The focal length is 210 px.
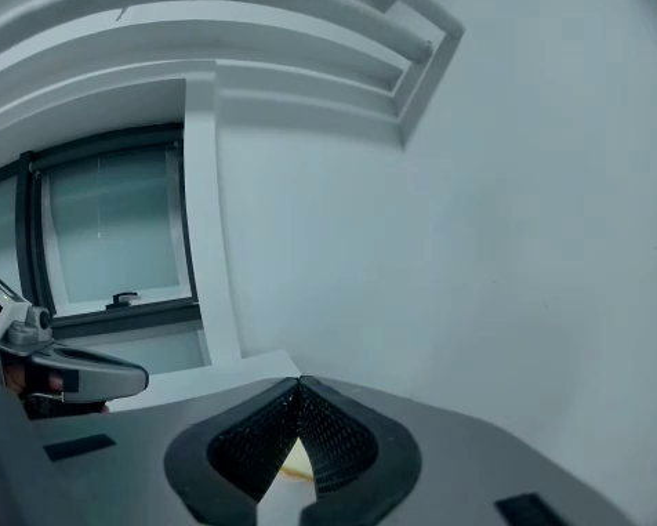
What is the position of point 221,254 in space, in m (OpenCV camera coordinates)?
(-0.347, -0.031, 0.625)

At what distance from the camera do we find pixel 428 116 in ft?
2.776

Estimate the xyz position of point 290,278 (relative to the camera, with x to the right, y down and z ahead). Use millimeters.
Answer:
(-141, 56, 766)

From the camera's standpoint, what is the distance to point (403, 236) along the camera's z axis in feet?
3.379

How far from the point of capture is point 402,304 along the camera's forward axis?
1049 millimetres

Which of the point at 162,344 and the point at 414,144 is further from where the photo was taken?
the point at 414,144

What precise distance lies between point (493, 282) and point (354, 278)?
0.566 metres

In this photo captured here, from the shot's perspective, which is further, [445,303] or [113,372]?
[445,303]

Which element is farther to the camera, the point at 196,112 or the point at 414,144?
the point at 414,144

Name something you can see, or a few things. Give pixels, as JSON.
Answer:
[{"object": "bread", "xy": [293, 460]}]

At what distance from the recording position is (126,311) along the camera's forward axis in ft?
2.114

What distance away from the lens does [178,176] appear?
0.778 metres

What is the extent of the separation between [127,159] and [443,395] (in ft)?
6.403

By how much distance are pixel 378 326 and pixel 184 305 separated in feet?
2.975

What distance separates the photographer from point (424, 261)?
101.5cm

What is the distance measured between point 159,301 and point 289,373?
0.684 meters

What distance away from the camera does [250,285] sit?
697 mm

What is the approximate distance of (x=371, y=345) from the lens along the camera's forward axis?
3.191 ft
